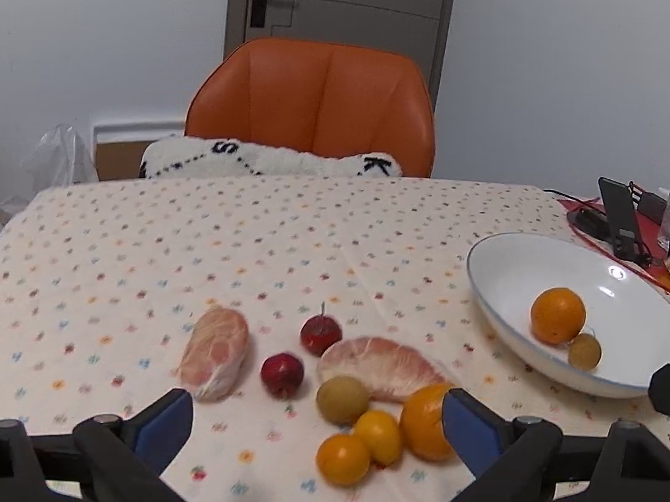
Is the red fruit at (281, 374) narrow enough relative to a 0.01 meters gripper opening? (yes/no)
no
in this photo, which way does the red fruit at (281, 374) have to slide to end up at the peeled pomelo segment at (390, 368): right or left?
right
